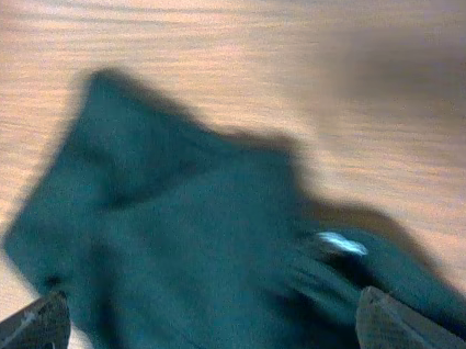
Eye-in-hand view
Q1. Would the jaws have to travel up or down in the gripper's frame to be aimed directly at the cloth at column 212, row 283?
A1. down

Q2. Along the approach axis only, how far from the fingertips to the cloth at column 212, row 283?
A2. 130 millimetres

